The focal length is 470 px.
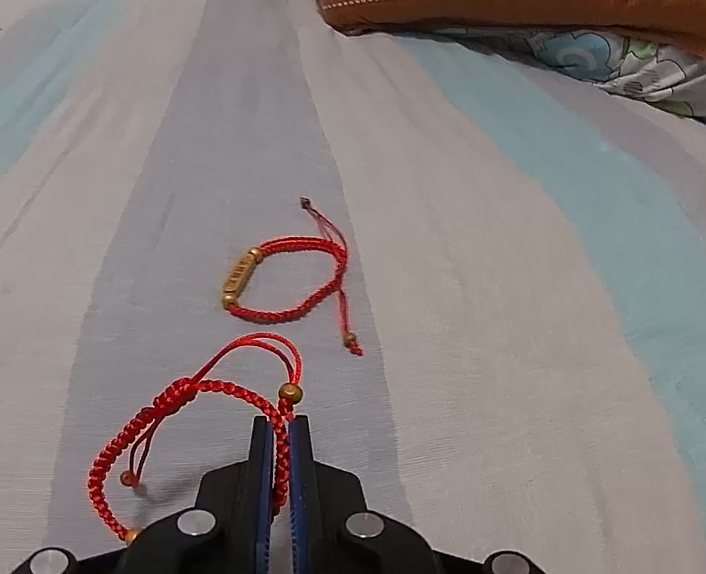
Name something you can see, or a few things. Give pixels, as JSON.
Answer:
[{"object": "braided red cord", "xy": [189, 415]}]

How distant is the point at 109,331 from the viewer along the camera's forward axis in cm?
21.0

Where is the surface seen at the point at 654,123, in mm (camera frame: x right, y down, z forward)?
(395, -213, 487)

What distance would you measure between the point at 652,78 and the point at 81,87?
29.70 inches

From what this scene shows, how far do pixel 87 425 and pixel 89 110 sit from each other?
1.271 ft

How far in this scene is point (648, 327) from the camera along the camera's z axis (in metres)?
0.237

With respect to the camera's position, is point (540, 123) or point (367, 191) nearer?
point (367, 191)

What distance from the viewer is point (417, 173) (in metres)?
0.331

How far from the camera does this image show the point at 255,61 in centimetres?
51.1

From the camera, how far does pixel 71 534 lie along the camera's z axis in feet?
0.459

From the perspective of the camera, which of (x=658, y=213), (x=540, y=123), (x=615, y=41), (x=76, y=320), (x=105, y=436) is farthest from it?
(x=615, y=41)

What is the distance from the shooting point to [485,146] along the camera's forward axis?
375mm

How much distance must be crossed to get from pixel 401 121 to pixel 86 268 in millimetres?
290

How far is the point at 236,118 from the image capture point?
1.286ft

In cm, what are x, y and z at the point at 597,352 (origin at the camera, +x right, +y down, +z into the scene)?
(13.1, 3.2, 22.3)

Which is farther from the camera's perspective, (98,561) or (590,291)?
(590,291)

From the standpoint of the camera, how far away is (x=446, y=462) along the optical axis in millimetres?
180

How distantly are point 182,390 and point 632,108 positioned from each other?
646 millimetres
